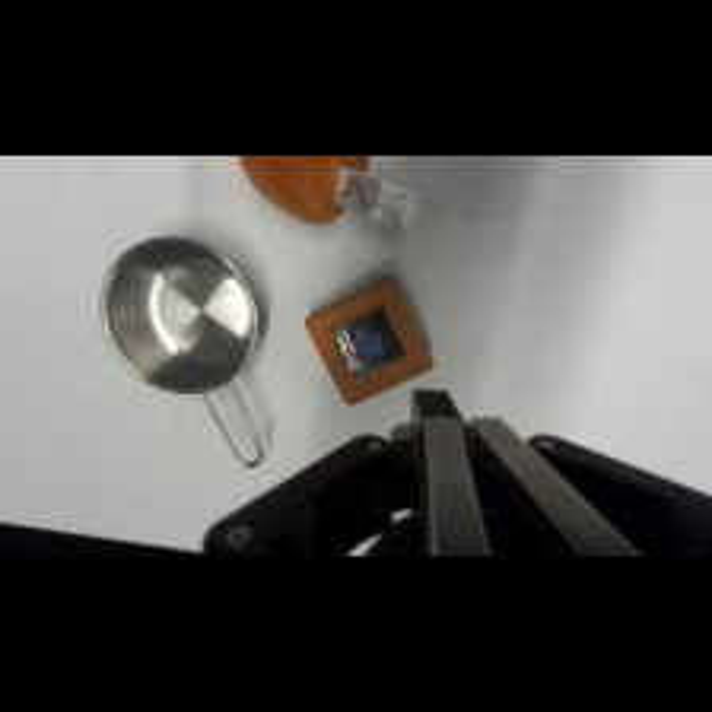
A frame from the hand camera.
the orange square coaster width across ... 86 mm
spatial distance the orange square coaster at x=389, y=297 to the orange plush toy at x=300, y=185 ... 115 mm
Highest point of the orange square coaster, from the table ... 40 mm
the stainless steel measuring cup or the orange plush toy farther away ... The stainless steel measuring cup
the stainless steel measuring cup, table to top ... 46 mm
